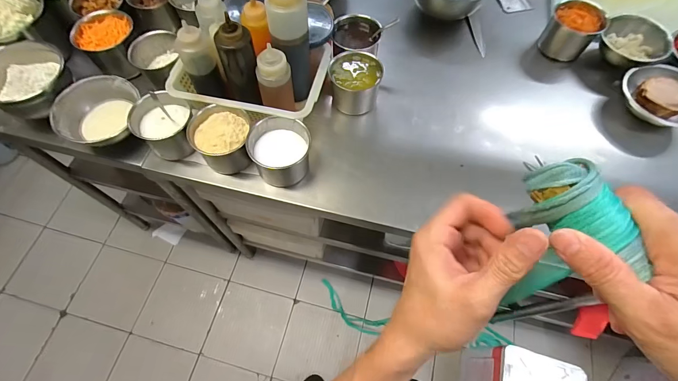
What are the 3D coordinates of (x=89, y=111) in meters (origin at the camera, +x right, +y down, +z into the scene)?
(-0.546, -0.172, 0.705)

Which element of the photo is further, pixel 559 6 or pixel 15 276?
pixel 15 276

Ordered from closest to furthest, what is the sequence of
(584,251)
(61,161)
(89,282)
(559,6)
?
1. (584,251)
2. (559,6)
3. (61,161)
4. (89,282)

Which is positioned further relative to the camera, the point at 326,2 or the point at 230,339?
the point at 230,339

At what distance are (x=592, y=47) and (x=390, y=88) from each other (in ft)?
1.686

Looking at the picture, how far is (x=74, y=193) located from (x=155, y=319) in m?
0.808

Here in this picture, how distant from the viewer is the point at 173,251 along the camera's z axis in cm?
146.0

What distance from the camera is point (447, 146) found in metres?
0.736

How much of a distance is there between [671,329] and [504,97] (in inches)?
29.70

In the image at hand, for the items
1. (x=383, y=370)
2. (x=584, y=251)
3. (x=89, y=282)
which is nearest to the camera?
(x=584, y=251)

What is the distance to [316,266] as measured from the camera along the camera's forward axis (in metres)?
1.431

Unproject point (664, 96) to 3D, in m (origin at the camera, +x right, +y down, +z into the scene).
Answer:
(0.701, -0.202, 0.728)

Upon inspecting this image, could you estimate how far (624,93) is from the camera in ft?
2.454

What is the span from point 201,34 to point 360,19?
0.371 metres

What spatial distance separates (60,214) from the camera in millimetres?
1583

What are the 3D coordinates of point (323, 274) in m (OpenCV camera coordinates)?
(-0.070, 0.369, 1.424)

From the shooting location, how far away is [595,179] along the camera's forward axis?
0.197 metres

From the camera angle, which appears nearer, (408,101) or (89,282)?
(408,101)

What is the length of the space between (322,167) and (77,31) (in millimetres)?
640

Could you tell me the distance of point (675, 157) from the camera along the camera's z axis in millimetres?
732

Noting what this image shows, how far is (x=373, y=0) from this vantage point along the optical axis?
1.330 meters

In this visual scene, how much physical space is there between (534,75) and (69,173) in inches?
54.31

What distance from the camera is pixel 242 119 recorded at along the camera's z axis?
0.674 meters
